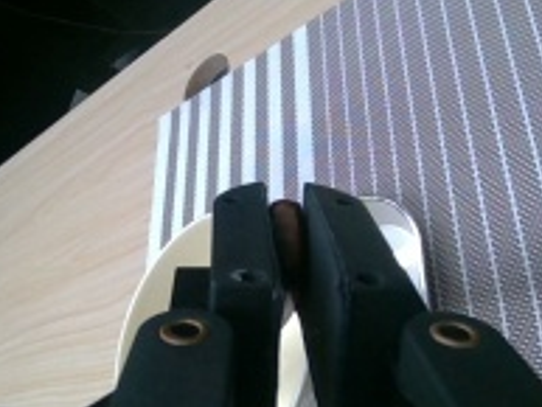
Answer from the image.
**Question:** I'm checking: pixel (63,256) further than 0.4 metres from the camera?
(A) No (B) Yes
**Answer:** (B)

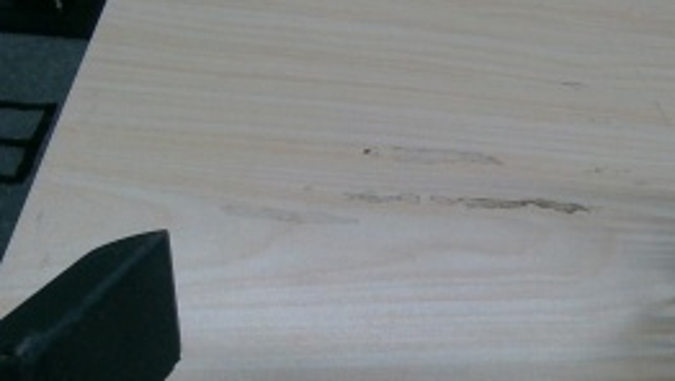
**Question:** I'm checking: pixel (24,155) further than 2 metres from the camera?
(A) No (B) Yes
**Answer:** (A)

